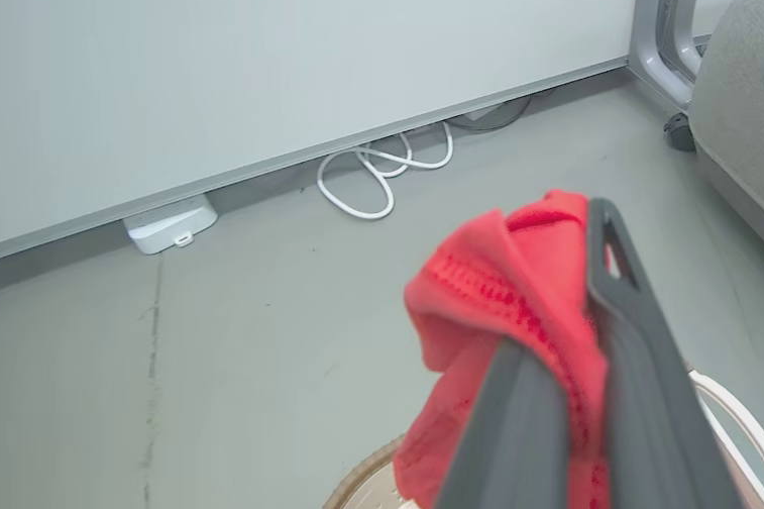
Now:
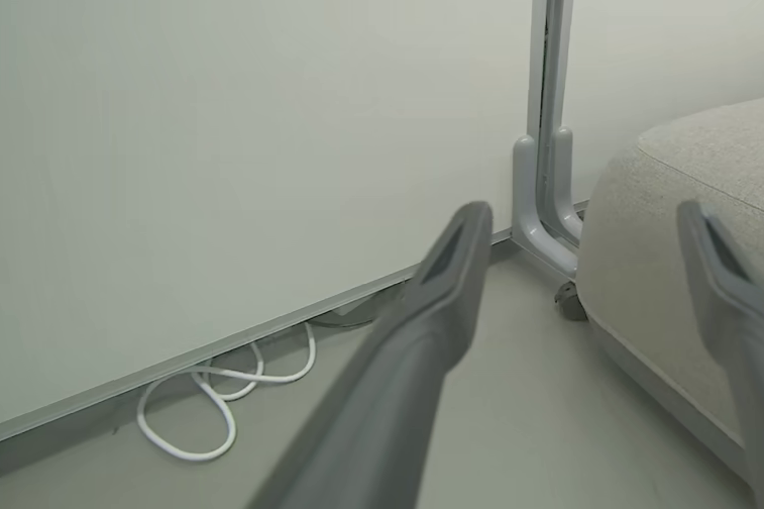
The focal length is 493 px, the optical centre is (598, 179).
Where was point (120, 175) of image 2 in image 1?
out of view
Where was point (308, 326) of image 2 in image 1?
[446, 125]
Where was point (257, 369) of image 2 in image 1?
[407, 155]
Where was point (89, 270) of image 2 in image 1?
[276, 54]
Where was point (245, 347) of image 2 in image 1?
[396, 137]
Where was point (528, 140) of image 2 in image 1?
out of view
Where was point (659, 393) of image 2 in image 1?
[755, 221]
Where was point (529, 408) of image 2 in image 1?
[632, 218]
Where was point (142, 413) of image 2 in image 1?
[321, 179]
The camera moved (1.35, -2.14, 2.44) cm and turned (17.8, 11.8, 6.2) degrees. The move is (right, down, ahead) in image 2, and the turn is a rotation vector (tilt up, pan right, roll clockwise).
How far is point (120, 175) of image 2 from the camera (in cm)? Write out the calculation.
Same point in image 1: out of view, so can't triangulate
Depth: about 43.9 cm
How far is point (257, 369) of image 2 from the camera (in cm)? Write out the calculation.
Same point in image 1: (407, 155)
Lens distortion: too large to triangulate
Depth: about 62.0 cm
